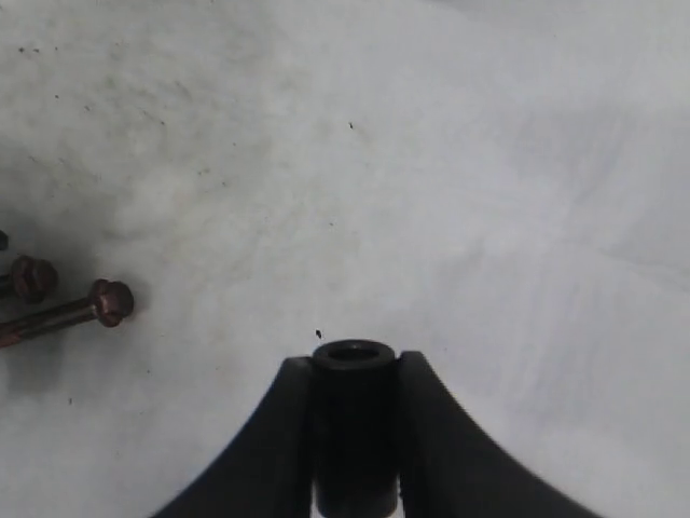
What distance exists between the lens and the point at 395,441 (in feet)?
0.322

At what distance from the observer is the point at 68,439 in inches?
8.52

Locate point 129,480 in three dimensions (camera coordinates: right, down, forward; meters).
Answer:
(-0.088, 0.098, 0.214)

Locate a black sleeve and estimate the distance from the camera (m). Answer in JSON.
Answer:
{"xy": [353, 432], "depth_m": 0.100}

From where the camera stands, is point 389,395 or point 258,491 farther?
point 389,395

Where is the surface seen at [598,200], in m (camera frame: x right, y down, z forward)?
(0.101, -0.014, 0.215)

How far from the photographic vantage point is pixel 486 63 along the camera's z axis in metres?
0.224

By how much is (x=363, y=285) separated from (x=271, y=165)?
0.064 metres

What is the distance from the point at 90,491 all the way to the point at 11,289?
87mm

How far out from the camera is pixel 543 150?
0.718ft

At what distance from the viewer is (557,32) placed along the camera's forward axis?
22.3cm

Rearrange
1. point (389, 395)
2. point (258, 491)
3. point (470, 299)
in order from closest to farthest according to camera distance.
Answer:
1. point (258, 491)
2. point (389, 395)
3. point (470, 299)

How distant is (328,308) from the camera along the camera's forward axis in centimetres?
21.8

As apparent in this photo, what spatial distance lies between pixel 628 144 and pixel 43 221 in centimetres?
24.3

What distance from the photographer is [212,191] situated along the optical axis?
22.4 centimetres

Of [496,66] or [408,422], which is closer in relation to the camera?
[408,422]

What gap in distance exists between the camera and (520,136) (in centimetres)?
22.0

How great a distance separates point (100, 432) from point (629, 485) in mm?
209
